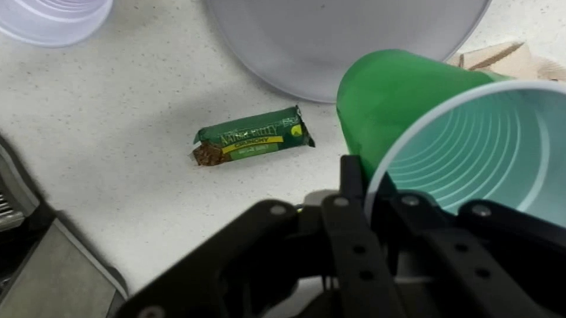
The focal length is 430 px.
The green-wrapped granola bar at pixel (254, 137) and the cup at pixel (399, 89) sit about 305 millimetres from each other.
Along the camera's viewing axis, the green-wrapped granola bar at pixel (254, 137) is 454 millimetres out.
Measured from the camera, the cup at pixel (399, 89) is 158 millimetres away.
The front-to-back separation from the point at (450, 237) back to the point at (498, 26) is 315 millimetres.
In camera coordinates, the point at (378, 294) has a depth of 84 millimetres.
